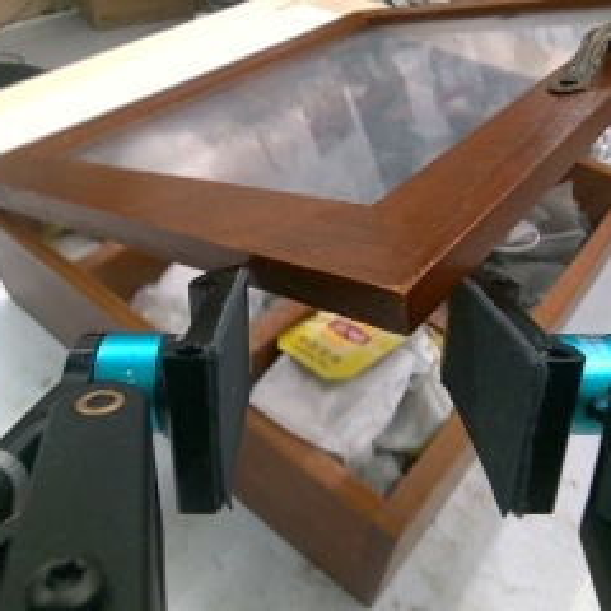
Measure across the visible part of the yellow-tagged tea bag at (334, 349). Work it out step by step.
Physical size ≈ 2.9 cm
Endpoints: (280, 333), (378, 362)
Size in the image = √((378 - 280)² + (362 - 333)²) = 102 px
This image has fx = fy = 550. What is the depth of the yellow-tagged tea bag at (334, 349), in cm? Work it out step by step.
Depth = focal length · physical size / size in the image = 550 · 2.9 / 102 = 15.6 cm
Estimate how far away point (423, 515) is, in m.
0.14
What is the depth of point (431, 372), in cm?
15.7
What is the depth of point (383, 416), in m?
0.14
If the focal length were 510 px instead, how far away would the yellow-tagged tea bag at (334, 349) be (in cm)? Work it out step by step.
Depth = focal length · physical size / size in the image = 510 · 2.9 / 102 = 14.5 cm
